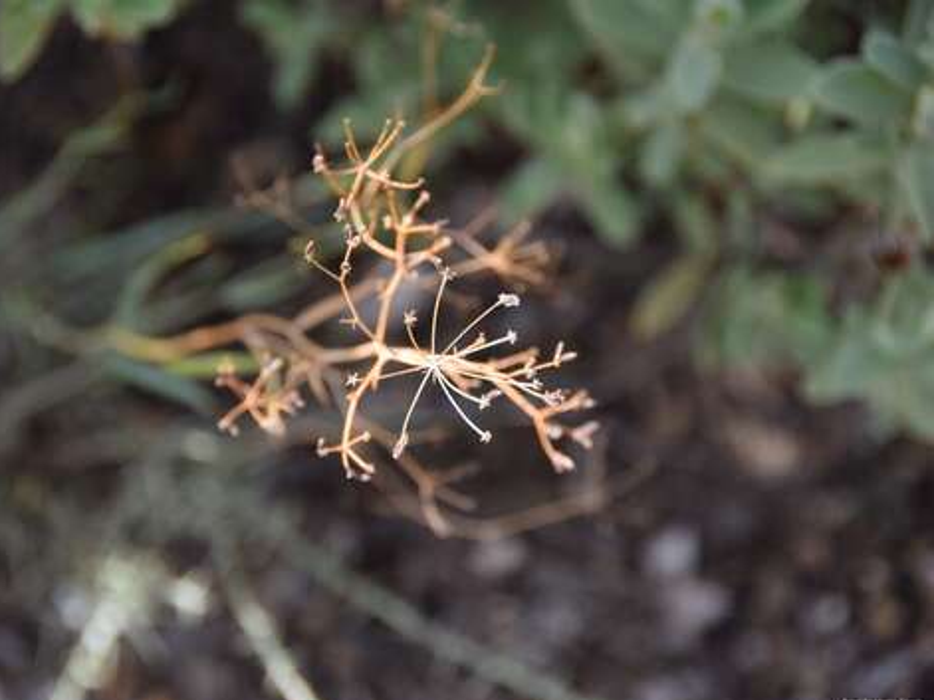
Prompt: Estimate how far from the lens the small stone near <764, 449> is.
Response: 49.9 centimetres.

